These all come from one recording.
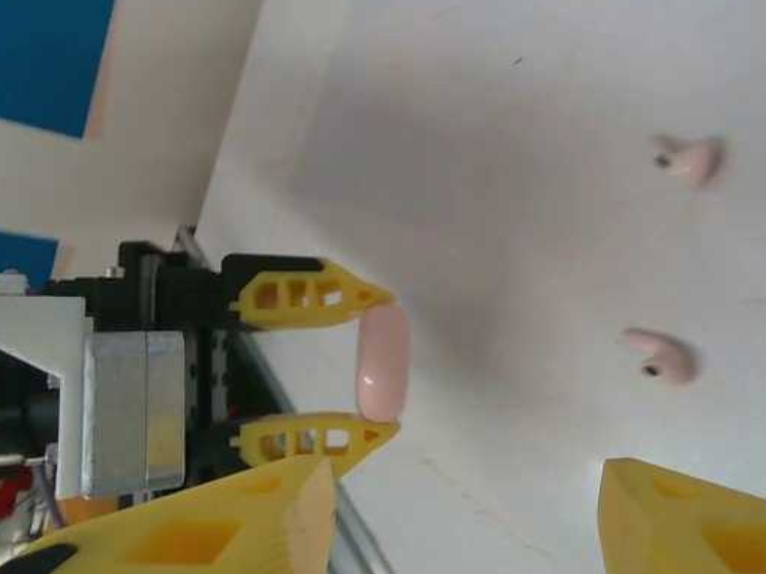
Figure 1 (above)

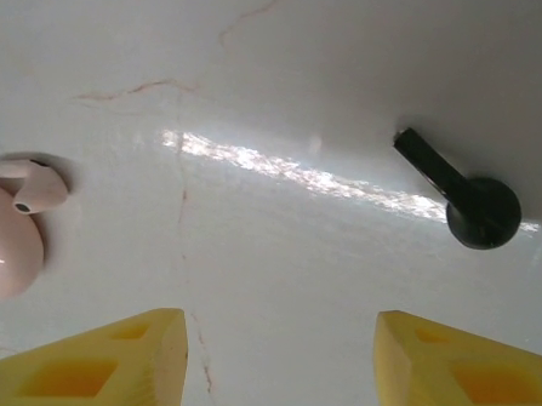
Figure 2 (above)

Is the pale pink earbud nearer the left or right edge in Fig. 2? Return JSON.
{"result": "left"}
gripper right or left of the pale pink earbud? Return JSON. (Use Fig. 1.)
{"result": "left"}
